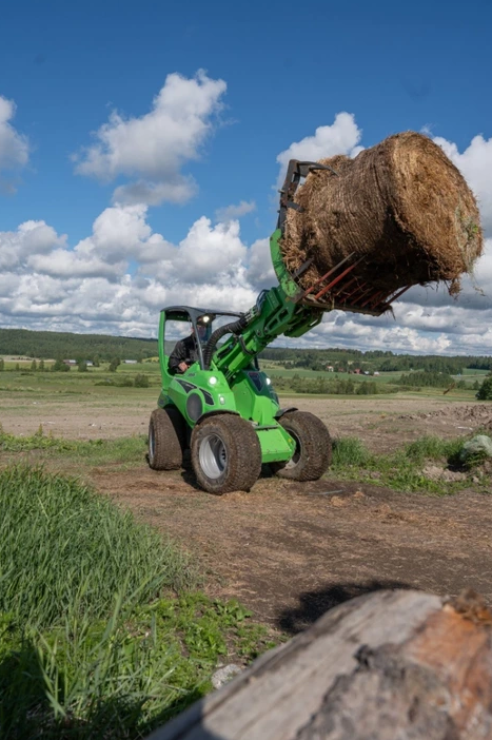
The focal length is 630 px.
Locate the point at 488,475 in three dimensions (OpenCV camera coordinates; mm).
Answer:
(3837, 1676, 9920)

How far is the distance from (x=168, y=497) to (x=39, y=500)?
378cm

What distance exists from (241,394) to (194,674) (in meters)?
6.73

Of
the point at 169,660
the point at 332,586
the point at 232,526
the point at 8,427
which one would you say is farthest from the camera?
the point at 8,427

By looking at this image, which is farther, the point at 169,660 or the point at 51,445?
the point at 51,445

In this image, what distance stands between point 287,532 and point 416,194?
3731mm

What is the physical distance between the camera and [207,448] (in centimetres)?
898

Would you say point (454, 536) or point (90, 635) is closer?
point (90, 635)

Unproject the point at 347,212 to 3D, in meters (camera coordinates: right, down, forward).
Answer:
(1.08, -1.68, 6.65)

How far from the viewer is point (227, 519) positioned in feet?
23.4

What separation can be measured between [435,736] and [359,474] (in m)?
9.01

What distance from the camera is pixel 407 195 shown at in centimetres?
613

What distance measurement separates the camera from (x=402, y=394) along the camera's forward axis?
4456 cm

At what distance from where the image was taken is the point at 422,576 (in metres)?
5.43

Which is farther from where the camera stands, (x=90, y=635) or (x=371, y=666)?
(x=90, y=635)

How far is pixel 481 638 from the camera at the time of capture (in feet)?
5.29

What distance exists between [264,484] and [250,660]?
5.83 m

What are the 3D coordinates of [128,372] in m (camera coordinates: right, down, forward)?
(-12.10, 0.27, 64.31)

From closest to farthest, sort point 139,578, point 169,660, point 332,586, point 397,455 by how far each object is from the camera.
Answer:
point 169,660 < point 139,578 < point 332,586 < point 397,455

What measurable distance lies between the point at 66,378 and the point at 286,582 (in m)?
49.7

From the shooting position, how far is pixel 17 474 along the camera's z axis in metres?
5.43

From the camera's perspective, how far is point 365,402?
34926mm

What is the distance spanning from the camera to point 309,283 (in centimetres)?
752
